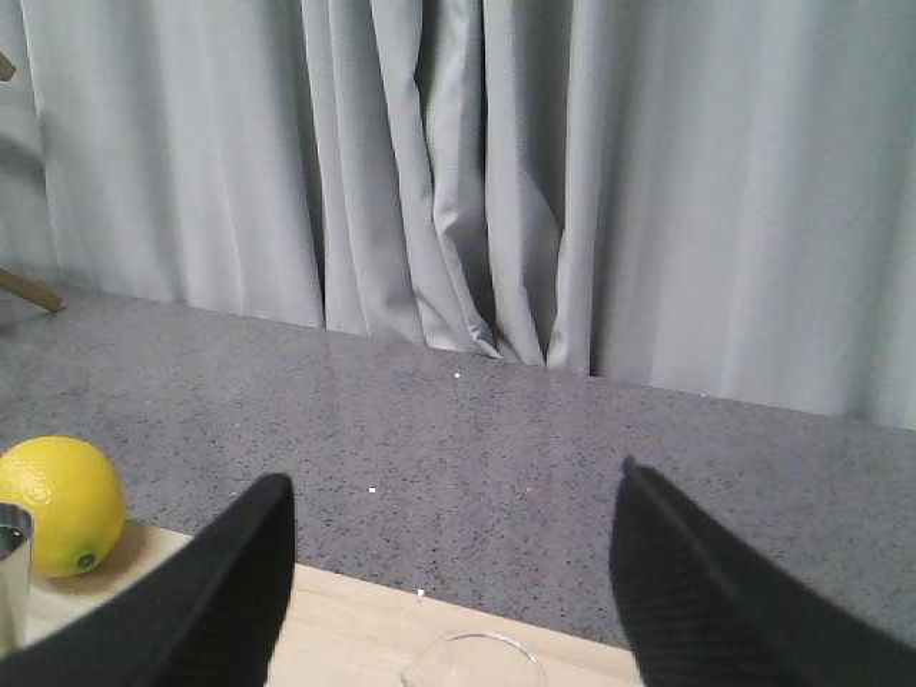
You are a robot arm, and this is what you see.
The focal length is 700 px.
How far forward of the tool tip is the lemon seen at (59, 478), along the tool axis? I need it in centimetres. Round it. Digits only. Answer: 22
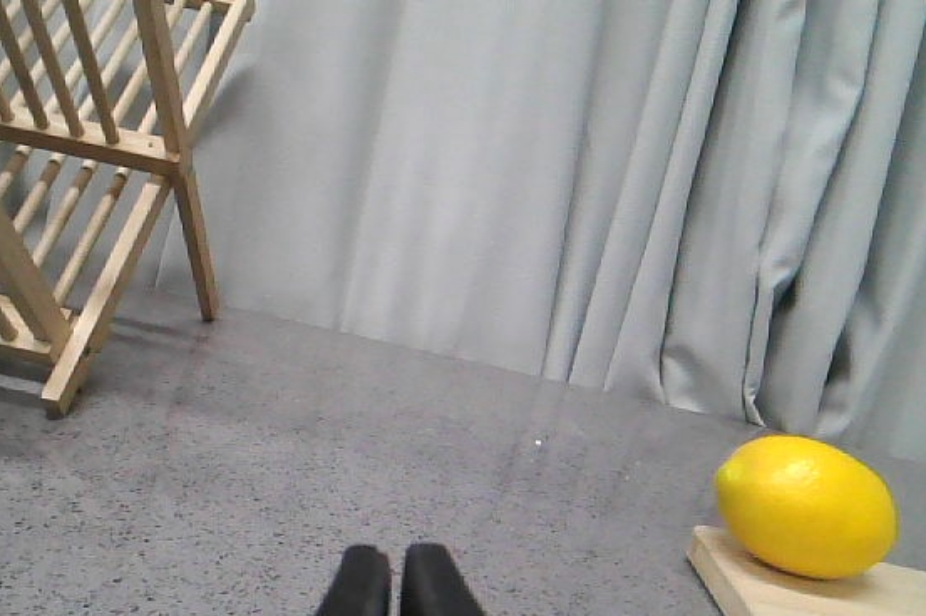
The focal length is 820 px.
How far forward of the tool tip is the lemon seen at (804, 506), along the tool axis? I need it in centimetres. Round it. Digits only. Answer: 23
